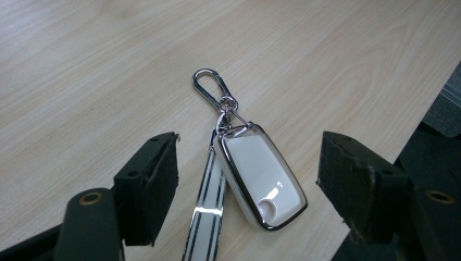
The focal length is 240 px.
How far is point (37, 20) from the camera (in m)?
0.191
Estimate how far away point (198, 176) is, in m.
0.157
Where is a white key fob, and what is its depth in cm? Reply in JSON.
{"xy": [260, 176], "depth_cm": 14.5}
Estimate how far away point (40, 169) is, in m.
0.147
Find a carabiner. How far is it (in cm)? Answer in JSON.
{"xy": [226, 99], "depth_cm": 18.0}
